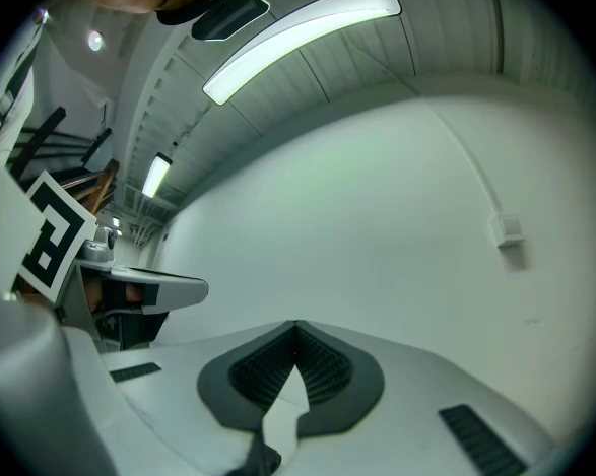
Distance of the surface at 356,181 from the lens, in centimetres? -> 61.7 centimetres
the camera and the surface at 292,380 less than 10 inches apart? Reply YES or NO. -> NO
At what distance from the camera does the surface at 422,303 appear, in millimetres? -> 338 millimetres
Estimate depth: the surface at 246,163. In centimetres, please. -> 135.4 centimetres
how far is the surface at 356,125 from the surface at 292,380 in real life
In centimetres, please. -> 126.5 centimetres
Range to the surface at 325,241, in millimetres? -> 587 millimetres
